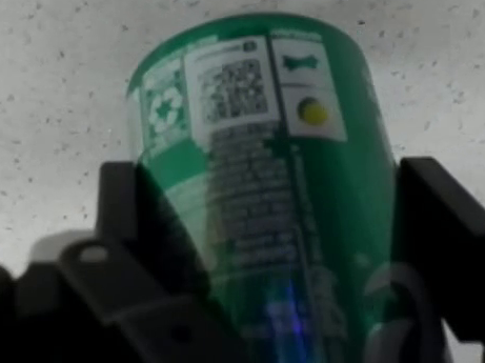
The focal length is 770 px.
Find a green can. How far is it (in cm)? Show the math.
Position in the image: (268, 159)
Endpoints: (171, 226), (394, 164)
Size in the image = √((394 − 171)² + (226 − 164)²) = 231 px
Real size ≈ 4.6 cm
Depth = focal length × real size / size in the image = 770 × 4.6 / 231 = 15.3 cm
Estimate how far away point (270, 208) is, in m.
0.138
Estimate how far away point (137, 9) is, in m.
0.252
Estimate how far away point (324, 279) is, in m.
0.130
